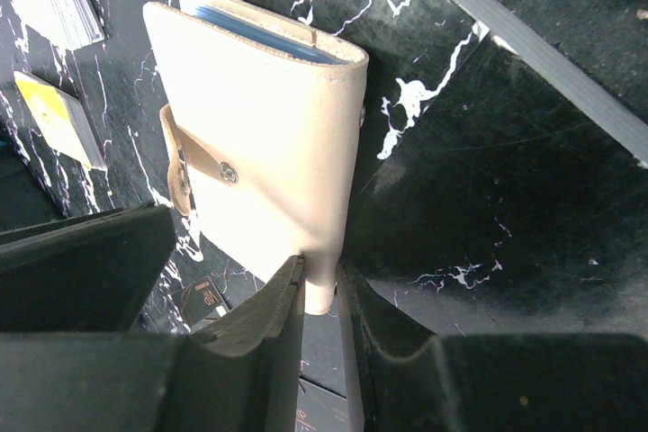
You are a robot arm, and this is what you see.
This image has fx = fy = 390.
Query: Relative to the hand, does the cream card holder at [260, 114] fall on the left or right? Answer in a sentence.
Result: With respect to the fingers, the cream card holder at [260, 114] is located on the left.
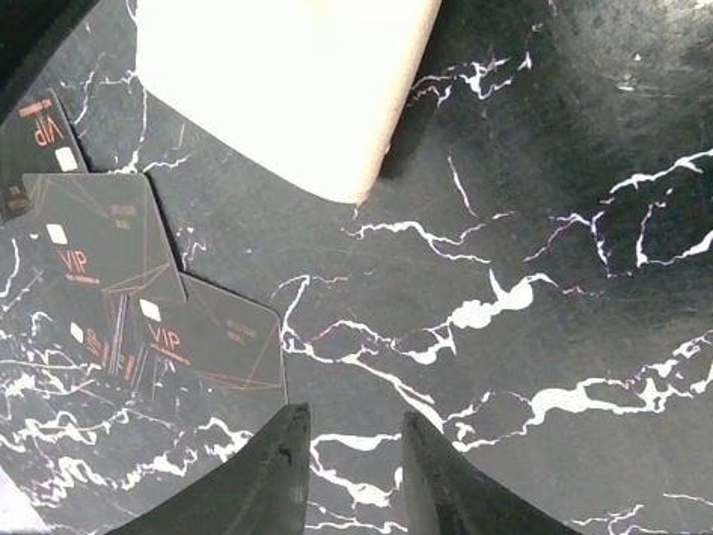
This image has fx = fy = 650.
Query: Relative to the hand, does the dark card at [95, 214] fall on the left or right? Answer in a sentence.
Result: With respect to the fingers, the dark card at [95, 214] is located on the left.
